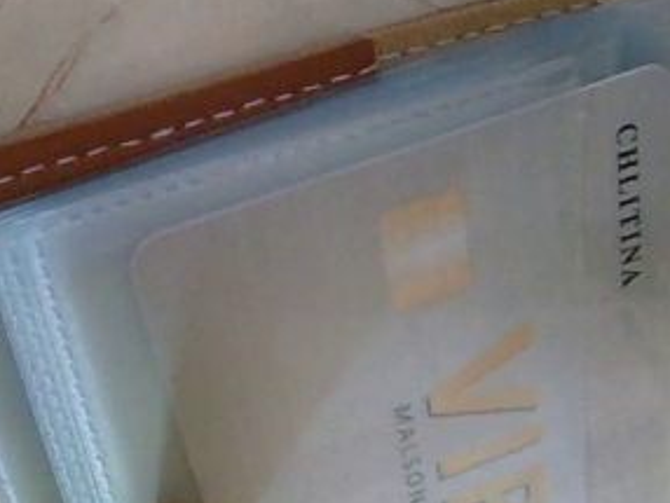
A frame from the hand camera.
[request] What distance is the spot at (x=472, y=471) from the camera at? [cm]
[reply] Close to 10.4 centimeters.
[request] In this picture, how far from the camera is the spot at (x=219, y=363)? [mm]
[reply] I'd say 87 millimeters.
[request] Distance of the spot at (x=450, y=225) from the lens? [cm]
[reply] Around 9.1 centimeters.
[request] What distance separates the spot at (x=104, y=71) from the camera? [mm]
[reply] Roughly 80 millimeters.
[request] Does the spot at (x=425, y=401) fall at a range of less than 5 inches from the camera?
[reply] Yes.
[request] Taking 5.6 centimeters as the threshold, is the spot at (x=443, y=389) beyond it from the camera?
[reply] Yes.
